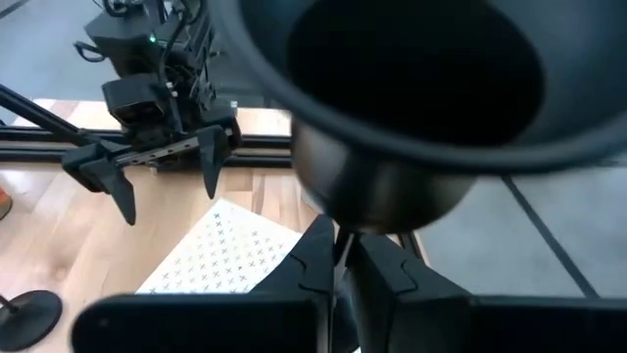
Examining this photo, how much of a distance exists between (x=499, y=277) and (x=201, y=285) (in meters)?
1.567

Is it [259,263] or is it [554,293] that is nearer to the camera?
[259,263]

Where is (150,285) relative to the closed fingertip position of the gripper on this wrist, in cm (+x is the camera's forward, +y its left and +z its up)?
(17.6, 15.6, -8.1)

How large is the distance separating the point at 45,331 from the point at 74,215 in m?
0.175

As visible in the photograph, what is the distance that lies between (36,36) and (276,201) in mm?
2913

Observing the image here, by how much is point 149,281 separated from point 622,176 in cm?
288.0

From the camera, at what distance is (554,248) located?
5.325 feet

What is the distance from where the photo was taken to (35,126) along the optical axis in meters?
0.577

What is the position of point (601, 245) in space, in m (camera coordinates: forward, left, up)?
(1.676, -1.536, -0.374)

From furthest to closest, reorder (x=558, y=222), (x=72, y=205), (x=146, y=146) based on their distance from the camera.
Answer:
(x=558, y=222), (x=72, y=205), (x=146, y=146)

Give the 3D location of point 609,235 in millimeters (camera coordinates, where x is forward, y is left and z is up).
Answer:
(1734, -1637, -332)

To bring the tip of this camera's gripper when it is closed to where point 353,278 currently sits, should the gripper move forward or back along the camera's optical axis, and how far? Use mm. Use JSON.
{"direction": "back", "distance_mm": 21}

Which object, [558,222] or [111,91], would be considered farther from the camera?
[558,222]

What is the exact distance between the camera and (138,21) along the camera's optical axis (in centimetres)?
33.2

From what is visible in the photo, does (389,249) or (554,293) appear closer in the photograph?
(389,249)

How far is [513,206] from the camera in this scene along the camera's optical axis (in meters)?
1.801

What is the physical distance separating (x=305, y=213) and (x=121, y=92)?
319 millimetres

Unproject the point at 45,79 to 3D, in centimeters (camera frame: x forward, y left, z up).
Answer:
(200.4, 169.7, 60.7)

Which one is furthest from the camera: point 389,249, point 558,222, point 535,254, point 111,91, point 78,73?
point 78,73

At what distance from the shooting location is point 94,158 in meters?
0.328

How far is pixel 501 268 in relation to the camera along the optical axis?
4.934ft

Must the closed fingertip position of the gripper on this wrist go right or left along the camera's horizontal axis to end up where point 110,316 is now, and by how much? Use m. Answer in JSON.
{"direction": "left", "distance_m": 0.032}

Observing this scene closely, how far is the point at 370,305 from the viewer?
7.3 cm

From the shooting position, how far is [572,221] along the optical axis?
5.831 ft

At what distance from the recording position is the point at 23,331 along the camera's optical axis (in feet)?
1.173

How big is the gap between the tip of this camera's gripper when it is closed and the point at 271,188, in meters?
0.462

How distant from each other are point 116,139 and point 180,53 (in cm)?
29.4
